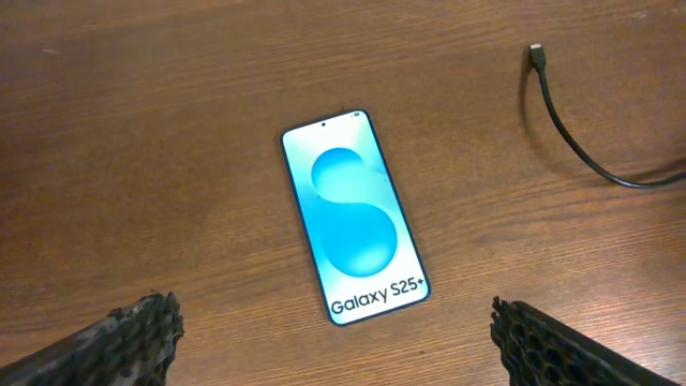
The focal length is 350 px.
Operator: What is the current distance between the fingertips and the phone near (356, 214)?
Robot: 171 mm
